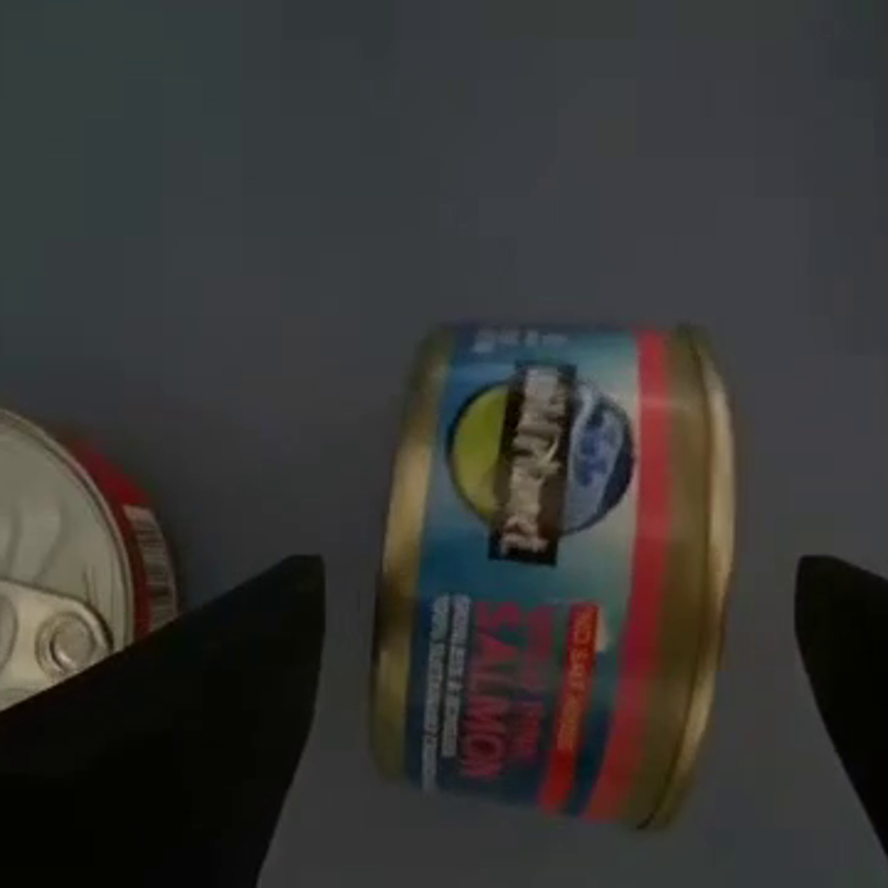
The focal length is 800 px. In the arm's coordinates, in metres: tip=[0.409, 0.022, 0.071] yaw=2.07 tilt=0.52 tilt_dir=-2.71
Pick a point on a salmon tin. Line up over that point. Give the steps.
Salmon tin: pixel (551, 568)
Spot straight below the gripper: (563, 586)
Gap right in the picture: about -0.002 m
Gap up in the picture: about 0.002 m
Picture right, in the arm's axes = (cos(yaw), sin(yaw)) = (cos(2.07), sin(2.07)) = (-0.479, 0.878)
Picture up, in the arm's axes = (-sin(yaw), cos(yaw)) = (-0.878, -0.479)
Move = gap right * picture right + gap up * picture up = -0.002 * (-0.479, 0.878) + 0.002 * (-0.878, -0.479) = (-0.001, -0.003) m
Target = tip + move = (0.409, 0.022) + (-0.001, -0.003) = (0.408, 0.019) m
Length of the move = sqrt((-0.001)^2 + (-0.003)^2) = 0.003 m
Lined up already (within 0.02 m)? 0.003 < 0.02, so yes
